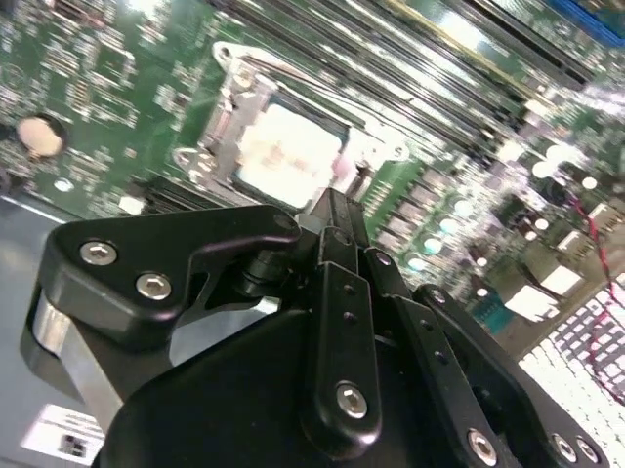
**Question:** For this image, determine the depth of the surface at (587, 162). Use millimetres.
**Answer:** 198 millimetres.

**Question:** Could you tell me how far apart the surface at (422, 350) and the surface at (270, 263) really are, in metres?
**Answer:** 0.047 metres.

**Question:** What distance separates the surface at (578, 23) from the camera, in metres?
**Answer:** 0.167 metres.

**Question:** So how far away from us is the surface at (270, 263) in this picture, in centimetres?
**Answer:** 11.0 centimetres.

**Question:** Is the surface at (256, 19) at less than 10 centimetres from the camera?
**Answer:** No.

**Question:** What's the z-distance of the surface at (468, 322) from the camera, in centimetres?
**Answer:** 11.5 centimetres.

